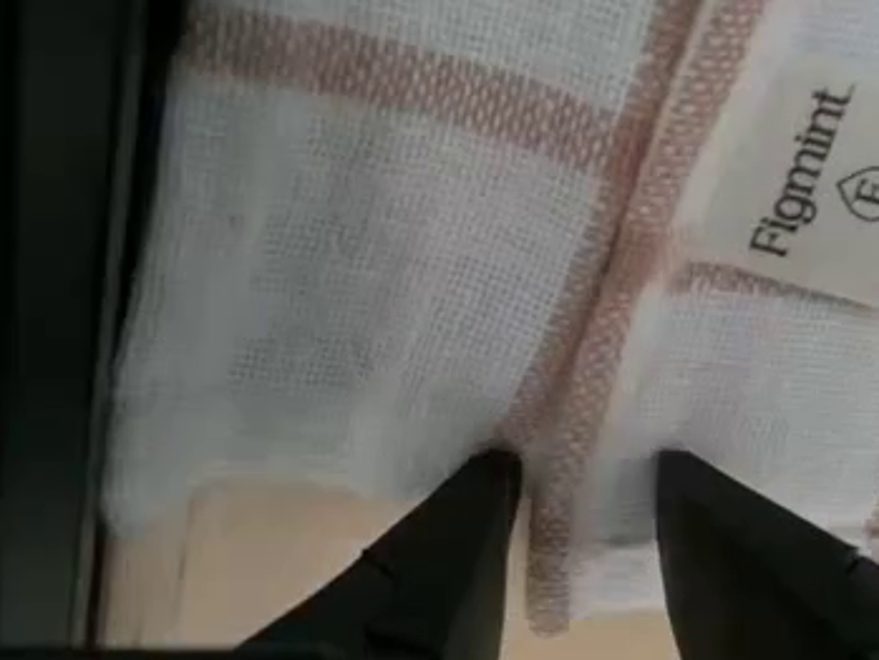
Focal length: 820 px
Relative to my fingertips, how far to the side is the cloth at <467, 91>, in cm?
left: 1.5 cm
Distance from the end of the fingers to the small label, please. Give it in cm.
5.1 cm
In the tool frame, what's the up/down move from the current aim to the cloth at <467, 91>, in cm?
up: 5.2 cm
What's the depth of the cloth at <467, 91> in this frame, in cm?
8.2 cm
